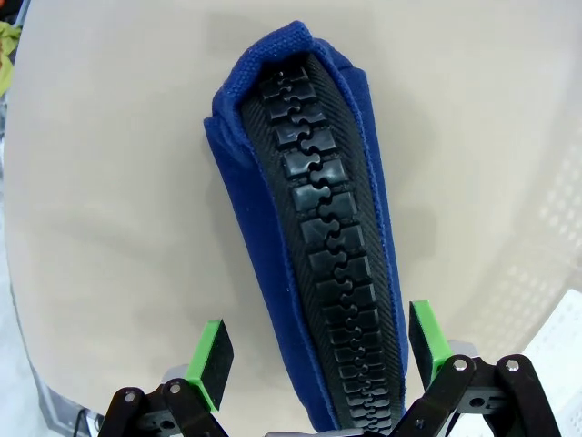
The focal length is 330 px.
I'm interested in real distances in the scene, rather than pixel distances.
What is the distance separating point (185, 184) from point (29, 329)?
8.61 inches

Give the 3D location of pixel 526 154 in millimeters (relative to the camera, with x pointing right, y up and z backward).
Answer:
(142, 42, -162)

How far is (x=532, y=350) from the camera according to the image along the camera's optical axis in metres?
0.219

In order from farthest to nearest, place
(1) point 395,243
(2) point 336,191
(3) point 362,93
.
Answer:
1. (1) point 395,243
2. (3) point 362,93
3. (2) point 336,191

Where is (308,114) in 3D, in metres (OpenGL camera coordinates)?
(0.004, 0.026, -0.075)

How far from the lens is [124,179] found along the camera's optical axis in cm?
16.8

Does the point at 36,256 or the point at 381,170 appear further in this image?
the point at 36,256

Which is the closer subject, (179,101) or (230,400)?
(179,101)

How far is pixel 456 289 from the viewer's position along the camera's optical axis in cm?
20.0

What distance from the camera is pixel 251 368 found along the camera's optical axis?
0.740 feet

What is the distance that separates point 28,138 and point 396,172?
8.72 inches

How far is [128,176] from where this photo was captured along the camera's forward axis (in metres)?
0.167

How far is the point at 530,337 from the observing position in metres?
0.224

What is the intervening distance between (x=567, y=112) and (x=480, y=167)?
81 millimetres

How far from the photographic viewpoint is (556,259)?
193 millimetres

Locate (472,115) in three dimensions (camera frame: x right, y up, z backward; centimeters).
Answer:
(9.8, 5.9, -15.4)

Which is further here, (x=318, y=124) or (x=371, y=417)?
(x=371, y=417)

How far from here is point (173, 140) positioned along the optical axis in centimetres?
16.0

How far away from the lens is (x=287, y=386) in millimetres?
235

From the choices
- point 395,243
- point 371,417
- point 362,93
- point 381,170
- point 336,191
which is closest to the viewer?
point 336,191

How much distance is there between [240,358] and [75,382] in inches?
7.24

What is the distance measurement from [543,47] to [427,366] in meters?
0.188

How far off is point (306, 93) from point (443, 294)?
0.577 ft
